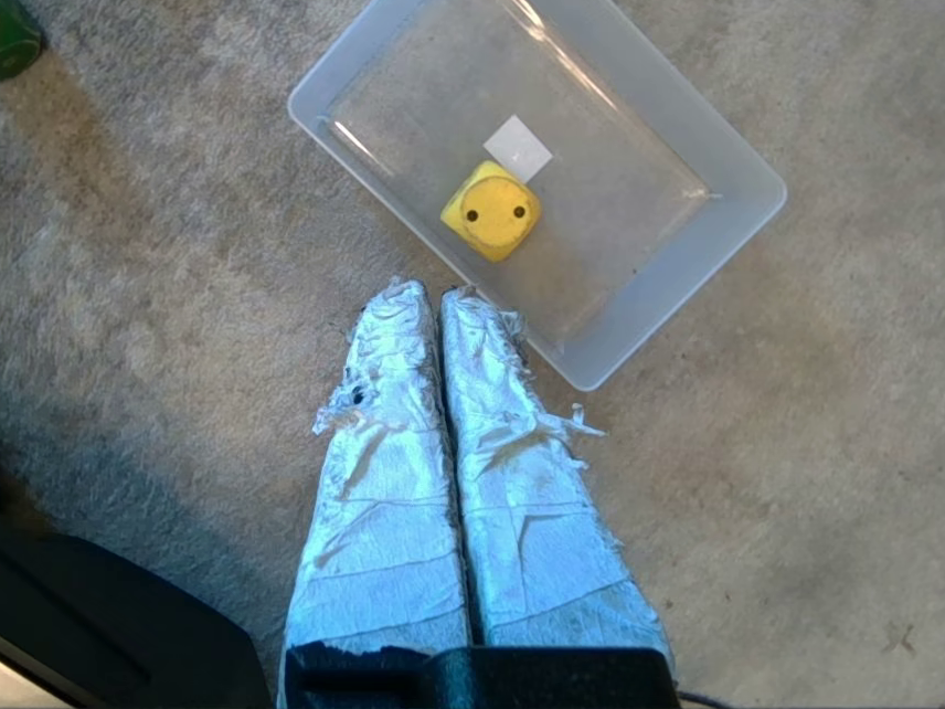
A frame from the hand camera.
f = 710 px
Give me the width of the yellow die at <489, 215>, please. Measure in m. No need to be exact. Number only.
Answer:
0.05
